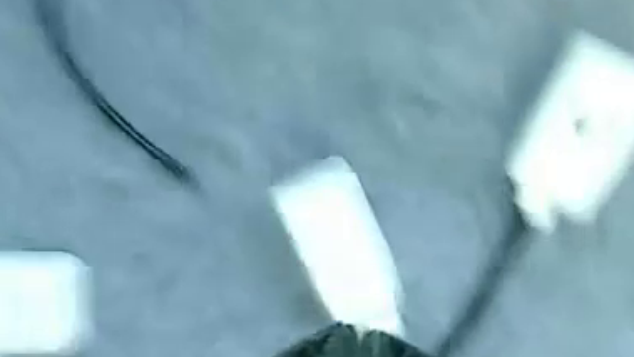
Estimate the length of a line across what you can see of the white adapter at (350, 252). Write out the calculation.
True size ≈ 2.8 cm
Edges: (307, 273), (384, 237)
Size in pixels = √((384 − 307)² + (273 − 237)²) = 85 px
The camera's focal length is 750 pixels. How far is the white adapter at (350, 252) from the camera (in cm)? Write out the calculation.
Distance from the camera = focal length × true size / size in pixels = 750 × 2.8 / 85 = 24.7 cm
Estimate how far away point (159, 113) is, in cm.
25.2
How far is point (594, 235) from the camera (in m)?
0.250
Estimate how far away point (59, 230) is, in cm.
25.7
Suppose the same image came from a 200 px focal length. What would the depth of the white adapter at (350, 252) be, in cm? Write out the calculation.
Distance from the camera = focal length × true size / size in pixels = 200 × 2.8 / 85 = 6.6 cm
